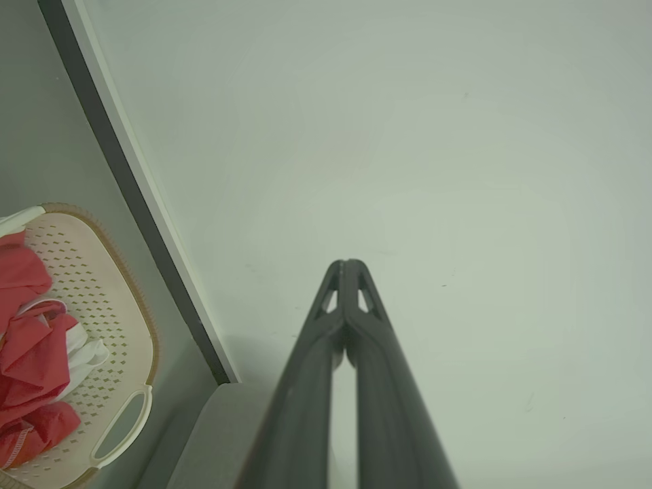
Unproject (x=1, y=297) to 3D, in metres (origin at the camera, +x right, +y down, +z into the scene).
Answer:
(-0.362, 0.058, 0.364)

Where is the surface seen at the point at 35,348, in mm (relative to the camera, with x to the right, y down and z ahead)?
(-355, 126, 398)

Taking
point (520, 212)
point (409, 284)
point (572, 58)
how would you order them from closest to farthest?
1. point (572, 58)
2. point (520, 212)
3. point (409, 284)

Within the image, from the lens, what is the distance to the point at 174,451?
0.690 metres

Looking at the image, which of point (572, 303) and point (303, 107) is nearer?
point (303, 107)

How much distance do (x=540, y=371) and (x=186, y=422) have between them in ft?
2.763

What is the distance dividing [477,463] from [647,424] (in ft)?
1.498

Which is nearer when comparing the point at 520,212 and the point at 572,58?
the point at 572,58

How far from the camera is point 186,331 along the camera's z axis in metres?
0.786

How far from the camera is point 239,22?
474mm

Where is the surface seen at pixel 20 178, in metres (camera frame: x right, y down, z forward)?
(-0.415, -0.090, 0.451)

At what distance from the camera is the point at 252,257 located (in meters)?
0.662

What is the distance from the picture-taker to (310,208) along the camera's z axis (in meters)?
0.600

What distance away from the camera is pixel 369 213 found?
593mm

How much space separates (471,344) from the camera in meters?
0.713

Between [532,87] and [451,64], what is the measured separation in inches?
4.91

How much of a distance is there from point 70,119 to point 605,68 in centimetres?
80.4

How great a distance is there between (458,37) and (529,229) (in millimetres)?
338

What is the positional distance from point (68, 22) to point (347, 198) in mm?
491

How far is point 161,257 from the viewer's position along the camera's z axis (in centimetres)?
67.6

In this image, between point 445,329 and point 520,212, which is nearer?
point 520,212

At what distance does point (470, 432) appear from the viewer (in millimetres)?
860

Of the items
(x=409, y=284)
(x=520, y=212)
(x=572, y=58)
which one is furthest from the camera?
(x=409, y=284)
